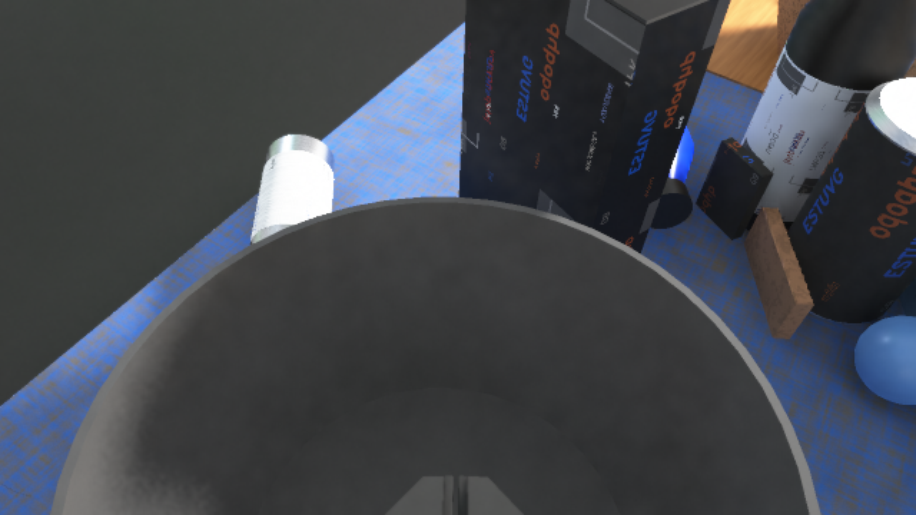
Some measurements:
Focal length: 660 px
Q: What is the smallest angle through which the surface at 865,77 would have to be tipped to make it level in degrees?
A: 90°.
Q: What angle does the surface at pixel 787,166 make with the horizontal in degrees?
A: 90°.
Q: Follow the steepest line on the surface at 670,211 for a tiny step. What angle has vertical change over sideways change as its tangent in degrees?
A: 90°.
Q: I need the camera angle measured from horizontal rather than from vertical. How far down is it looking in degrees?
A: 49°.
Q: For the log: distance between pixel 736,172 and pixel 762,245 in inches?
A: 1.8 inches.
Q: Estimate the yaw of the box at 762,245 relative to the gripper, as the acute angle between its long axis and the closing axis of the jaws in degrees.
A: 87°.
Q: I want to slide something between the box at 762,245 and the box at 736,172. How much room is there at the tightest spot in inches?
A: 0.2 inches.
